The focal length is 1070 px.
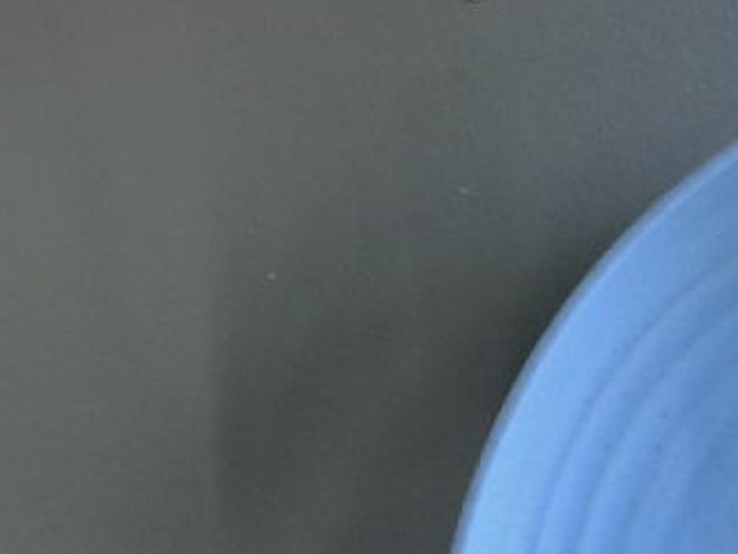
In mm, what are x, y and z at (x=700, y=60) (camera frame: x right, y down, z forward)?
(65, -43, 216)

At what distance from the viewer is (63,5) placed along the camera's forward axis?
7.76 inches

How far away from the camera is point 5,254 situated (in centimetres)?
19.5

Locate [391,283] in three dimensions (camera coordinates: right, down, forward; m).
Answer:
(0.004, 0.001, 0.206)

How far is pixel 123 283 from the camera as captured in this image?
19.8cm

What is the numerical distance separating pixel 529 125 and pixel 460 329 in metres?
0.042

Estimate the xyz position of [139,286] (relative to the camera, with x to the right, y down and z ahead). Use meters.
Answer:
(-0.043, 0.002, 0.199)

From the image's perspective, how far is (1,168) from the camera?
0.195m

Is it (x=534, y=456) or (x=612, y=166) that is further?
(x=612, y=166)

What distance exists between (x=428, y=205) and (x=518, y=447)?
48mm

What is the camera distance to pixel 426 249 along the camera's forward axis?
8.15 inches

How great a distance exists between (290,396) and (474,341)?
0.036 metres

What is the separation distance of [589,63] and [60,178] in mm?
105

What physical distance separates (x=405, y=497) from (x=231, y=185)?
6.7 cm

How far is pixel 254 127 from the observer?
202 mm

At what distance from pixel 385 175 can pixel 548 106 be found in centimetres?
3.5

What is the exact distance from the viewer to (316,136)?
20.4 centimetres

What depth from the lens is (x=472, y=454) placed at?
20.8 cm

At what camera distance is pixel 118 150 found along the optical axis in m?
0.199
